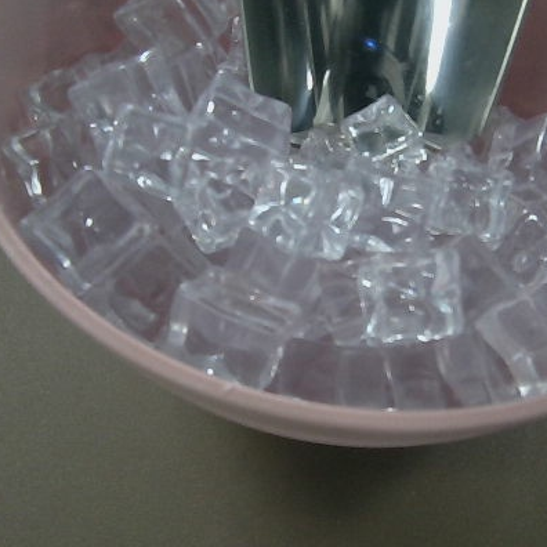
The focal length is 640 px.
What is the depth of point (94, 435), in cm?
20.3
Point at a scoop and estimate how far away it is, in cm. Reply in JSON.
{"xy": [359, 14], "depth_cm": 17.8}
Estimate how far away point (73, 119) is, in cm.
17.5
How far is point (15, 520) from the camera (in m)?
0.19
